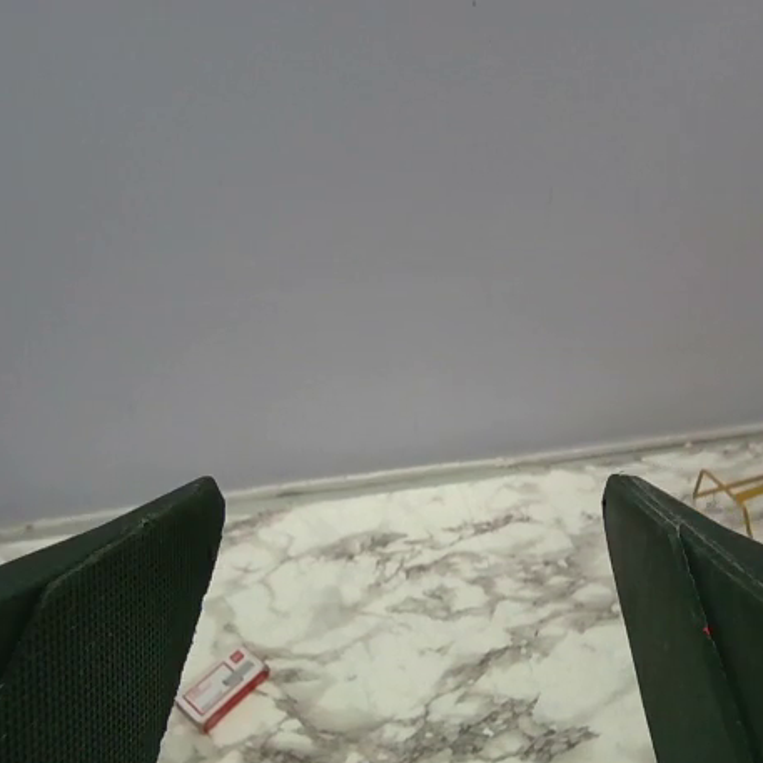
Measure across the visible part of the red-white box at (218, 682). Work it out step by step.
Physical size ≈ 3.9 cm
Edges: (207, 669), (236, 702)
Size in pixels = sqrt((236 - 207)^2 + (702 - 669)^2) = 44 px
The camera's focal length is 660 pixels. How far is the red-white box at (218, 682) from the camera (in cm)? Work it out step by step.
Depth = focal length * physical size / size in pixels = 660 * 3.9 / 44 = 58.5 cm
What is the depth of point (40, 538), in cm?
70.3
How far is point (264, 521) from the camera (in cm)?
72.7
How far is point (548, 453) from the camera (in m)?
0.841
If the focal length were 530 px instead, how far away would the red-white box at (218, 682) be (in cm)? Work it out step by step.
Depth = focal length * physical size / size in pixels = 530 * 3.9 / 44 = 47.0 cm
